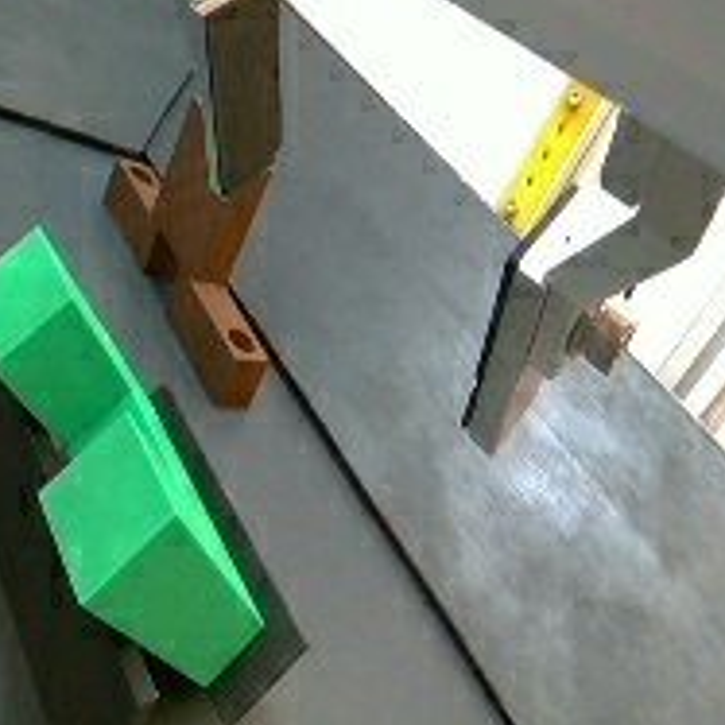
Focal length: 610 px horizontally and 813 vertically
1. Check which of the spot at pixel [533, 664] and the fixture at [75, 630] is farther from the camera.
The spot at pixel [533, 664].
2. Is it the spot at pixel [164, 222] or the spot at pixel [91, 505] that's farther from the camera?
The spot at pixel [164, 222].
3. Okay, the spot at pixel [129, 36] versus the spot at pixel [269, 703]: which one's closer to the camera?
The spot at pixel [269, 703].
